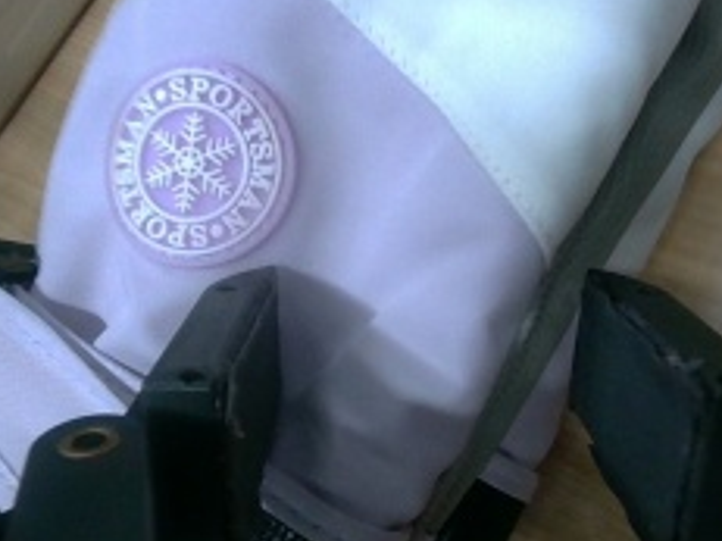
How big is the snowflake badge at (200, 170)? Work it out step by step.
True span ≈ 3.1 cm
Edges: (200, 70), (200, 264)
Apparent span = 264 - 70 = 194 px
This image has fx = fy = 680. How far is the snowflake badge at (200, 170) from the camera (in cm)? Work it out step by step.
Depth = focal length * true span / apparent span = 680 * 3.1 / 194 = 10.9 cm
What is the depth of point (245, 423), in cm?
7.8
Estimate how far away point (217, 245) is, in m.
0.10
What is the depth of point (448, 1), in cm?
9.6
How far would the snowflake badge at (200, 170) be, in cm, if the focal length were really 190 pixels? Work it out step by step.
Depth = focal length * true span / apparent span = 190 * 3.1 / 194 = 3.0 cm
